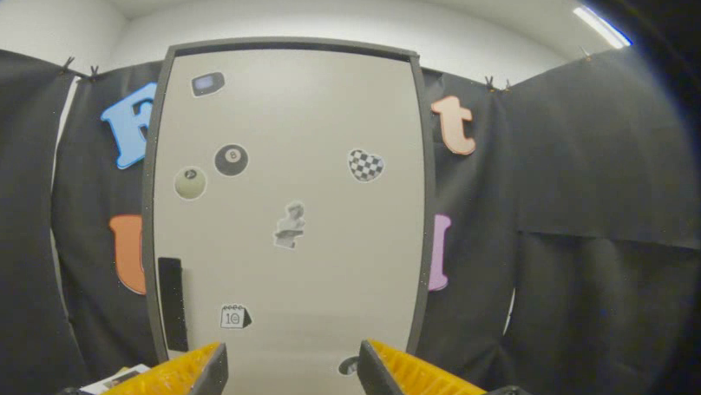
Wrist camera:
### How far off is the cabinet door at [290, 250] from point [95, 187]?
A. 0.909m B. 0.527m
A.

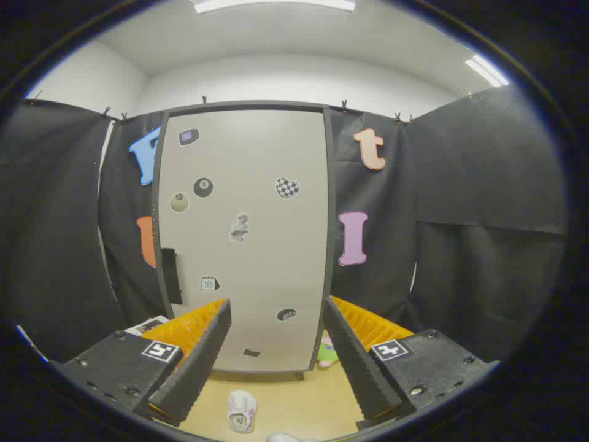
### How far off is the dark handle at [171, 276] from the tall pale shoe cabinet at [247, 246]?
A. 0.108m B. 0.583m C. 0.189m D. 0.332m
C.

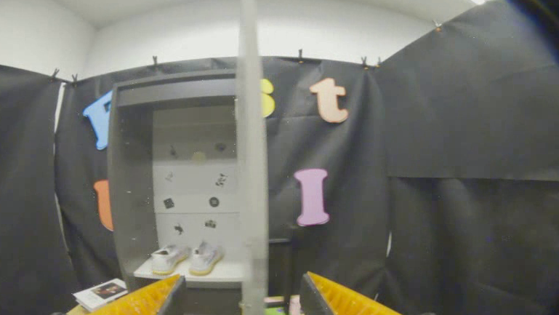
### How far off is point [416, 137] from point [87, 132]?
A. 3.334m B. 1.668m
B.

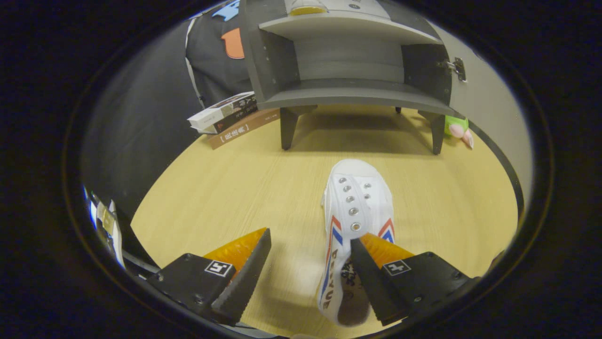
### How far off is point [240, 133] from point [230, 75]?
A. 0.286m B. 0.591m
B.

